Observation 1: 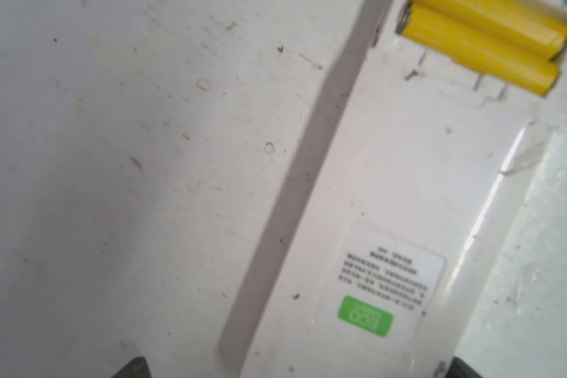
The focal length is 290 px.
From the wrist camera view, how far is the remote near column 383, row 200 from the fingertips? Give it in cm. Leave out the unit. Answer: 6
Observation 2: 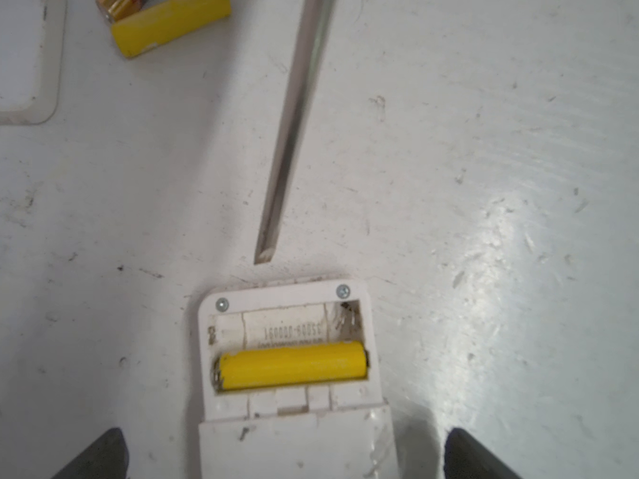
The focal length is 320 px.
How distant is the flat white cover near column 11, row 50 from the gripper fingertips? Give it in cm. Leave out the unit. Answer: 16
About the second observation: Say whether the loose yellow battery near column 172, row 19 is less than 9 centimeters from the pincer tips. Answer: no
